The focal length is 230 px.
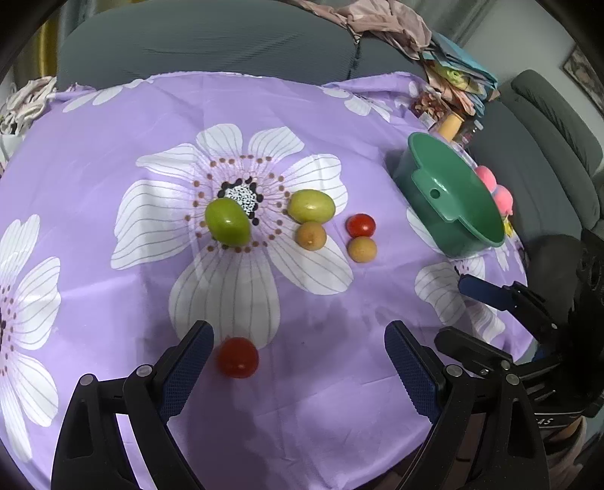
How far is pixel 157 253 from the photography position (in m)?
0.14

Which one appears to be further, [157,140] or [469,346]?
[157,140]

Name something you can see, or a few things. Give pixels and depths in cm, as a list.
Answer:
- small tan round fruit (311, 234): 20.0 cm
- purple flowered tablecloth (321, 395): 14.9 cm

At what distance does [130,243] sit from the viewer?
0.445ft

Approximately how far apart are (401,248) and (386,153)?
0.636ft

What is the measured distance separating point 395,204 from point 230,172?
0.607 feet

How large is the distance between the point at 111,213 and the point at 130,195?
0.03 metres

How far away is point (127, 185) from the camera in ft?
0.50

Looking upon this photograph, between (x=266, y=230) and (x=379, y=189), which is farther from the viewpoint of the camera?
(x=379, y=189)

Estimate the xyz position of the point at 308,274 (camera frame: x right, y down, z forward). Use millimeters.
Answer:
(6, 14, 202)

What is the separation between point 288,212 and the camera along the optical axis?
0.707 feet

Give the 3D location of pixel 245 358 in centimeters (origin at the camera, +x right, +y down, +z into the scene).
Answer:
(-3.5, 6.3, 13.5)

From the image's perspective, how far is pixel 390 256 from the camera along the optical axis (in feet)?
0.78

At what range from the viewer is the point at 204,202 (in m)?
0.19

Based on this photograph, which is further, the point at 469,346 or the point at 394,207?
the point at 394,207

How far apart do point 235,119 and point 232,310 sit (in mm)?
243

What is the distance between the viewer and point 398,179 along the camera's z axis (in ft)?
0.91

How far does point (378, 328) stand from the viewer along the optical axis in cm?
19.1
